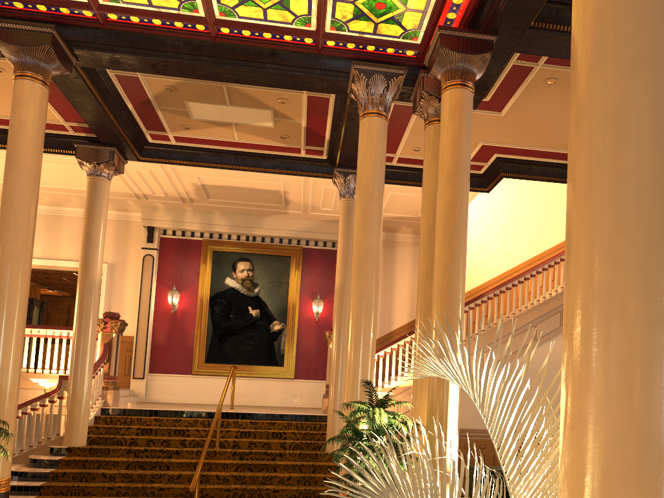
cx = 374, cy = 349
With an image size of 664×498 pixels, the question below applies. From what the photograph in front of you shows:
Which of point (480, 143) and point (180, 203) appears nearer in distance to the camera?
point (480, 143)

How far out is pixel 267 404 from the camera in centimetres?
1432

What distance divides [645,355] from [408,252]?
47.9ft

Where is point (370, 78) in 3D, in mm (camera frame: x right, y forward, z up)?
(-115, 6747, 3247)

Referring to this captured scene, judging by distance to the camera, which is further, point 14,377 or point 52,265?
point 52,265

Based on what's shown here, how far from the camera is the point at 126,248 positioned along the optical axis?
14367mm

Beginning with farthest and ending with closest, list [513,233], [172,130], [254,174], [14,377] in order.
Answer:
[513,233]
[254,174]
[172,130]
[14,377]

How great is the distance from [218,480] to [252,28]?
6218 mm

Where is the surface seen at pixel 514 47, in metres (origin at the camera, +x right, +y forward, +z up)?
(1.49, 6.29, 3.37)

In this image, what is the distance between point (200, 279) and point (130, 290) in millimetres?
1815

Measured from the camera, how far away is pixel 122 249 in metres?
14.4

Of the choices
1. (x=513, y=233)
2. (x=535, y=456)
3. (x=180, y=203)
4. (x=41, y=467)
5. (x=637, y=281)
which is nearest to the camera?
(x=637, y=281)

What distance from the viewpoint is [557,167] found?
10103 mm

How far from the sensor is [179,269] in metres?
14.3

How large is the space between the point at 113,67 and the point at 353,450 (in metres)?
5.65

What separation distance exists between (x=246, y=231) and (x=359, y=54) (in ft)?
25.8

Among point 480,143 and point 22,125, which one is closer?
point 22,125

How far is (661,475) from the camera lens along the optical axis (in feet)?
3.34

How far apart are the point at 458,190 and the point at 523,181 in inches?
429

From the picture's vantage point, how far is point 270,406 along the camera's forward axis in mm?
14328

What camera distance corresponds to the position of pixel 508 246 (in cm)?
1579

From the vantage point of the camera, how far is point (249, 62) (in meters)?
6.90

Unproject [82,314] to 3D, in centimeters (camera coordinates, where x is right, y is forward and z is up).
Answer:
(-481, 921, 57)
